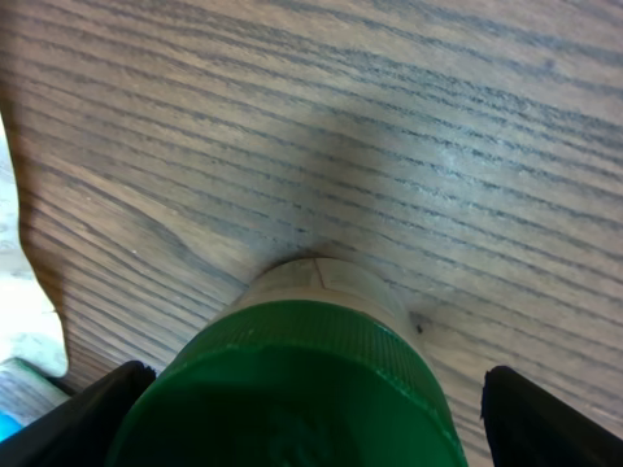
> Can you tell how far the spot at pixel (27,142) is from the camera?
~15.8 centimetres.
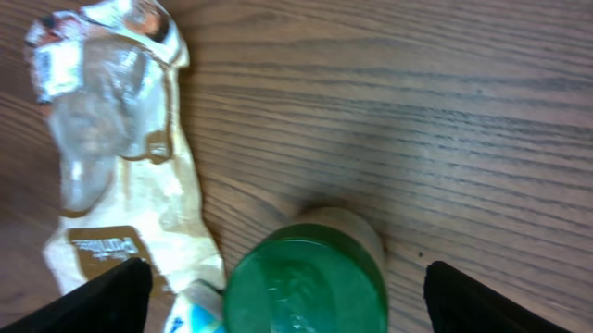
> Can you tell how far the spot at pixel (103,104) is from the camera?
~21.2 centimetres.
